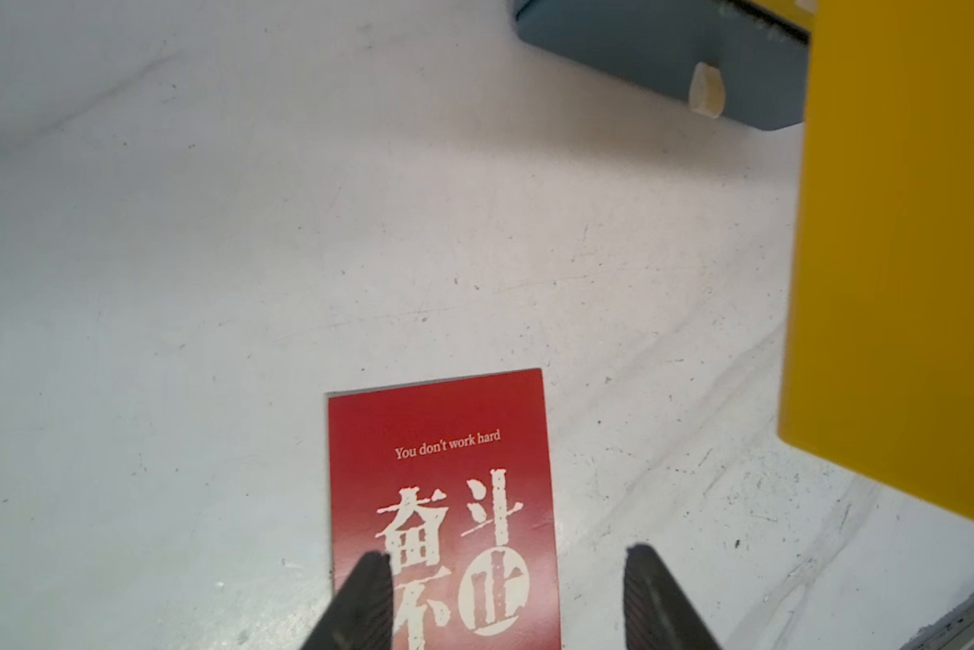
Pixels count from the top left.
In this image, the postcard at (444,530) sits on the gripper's left.
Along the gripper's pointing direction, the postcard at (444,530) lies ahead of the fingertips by 3.7 in.
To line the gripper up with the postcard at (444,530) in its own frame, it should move 0.8 in left and 4.3 in down.
